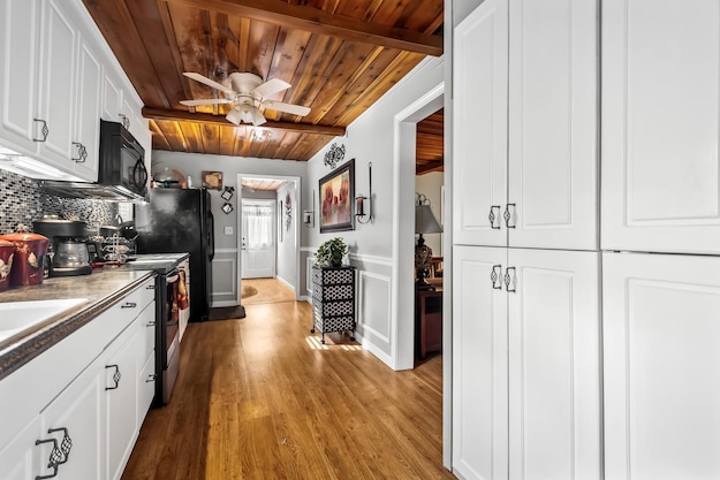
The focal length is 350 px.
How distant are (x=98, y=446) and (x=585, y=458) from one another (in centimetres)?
159

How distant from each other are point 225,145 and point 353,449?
4369 mm

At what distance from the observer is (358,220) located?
3833mm

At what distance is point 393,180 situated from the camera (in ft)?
10.1

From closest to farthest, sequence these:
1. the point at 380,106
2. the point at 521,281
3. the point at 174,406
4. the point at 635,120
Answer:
1. the point at 635,120
2. the point at 521,281
3. the point at 174,406
4. the point at 380,106

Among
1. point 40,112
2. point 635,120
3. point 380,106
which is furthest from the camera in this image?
point 380,106

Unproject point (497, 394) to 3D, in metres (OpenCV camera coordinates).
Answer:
(0.54, 0.61, 1.40)

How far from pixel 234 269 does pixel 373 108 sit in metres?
3.49

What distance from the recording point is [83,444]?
3.59 feet

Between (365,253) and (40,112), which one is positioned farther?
(365,253)

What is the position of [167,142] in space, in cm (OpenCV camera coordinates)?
(-264, -134, 484)

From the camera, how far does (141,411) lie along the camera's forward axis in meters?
1.88

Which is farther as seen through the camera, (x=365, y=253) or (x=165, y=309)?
(x=365, y=253)

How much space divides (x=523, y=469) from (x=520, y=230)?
2.83ft

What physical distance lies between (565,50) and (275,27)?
178cm

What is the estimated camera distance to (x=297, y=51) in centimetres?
252

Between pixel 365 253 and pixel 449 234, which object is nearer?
pixel 449 234

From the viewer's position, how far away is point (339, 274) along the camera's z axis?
3.78m

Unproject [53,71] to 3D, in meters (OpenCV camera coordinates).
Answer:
(-1.44, -0.79, 1.66)

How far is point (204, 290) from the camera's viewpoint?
4.61m

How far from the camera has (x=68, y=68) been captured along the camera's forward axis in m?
1.82

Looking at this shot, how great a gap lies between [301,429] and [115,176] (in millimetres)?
2007

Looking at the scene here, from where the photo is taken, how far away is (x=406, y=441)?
6.49 feet
